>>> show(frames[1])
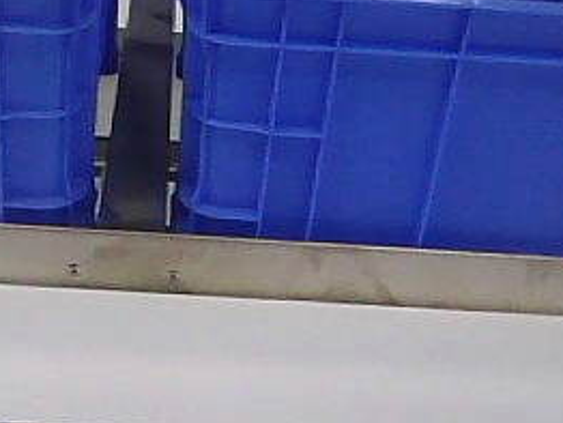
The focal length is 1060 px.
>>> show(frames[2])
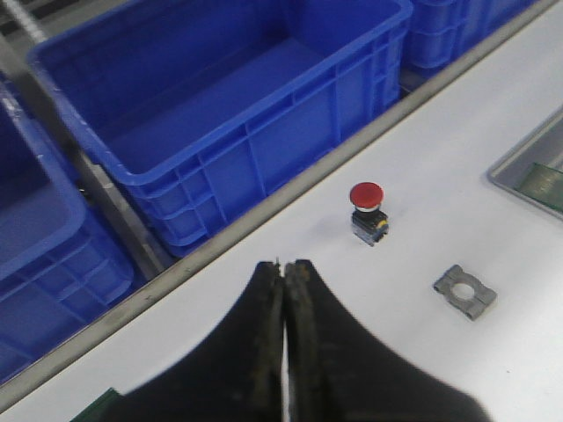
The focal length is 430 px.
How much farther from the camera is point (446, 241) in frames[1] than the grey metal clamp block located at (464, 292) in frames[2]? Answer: 0.152 m
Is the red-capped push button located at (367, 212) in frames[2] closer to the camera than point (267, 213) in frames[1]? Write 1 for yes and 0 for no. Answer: 1
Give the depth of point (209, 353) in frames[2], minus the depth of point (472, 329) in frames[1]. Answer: -0.524 m
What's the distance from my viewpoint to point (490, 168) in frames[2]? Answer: ~0.569 m
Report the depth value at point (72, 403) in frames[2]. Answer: ~0.477 m
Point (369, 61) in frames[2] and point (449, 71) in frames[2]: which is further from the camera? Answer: point (449, 71) in frames[2]
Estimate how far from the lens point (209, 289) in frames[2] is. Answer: ~0.540 m
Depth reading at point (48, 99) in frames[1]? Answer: ~0.554 m
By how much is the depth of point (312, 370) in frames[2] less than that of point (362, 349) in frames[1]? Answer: 0.486 m
